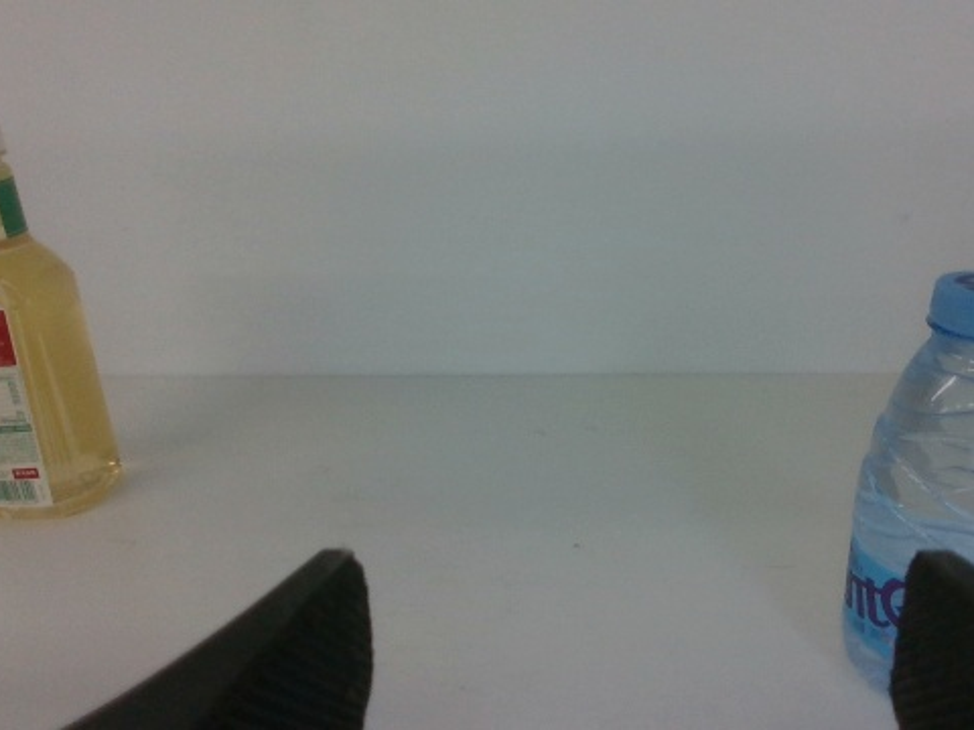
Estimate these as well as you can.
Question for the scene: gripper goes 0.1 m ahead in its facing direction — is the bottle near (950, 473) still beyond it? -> Yes.
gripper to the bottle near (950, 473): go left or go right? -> Right.
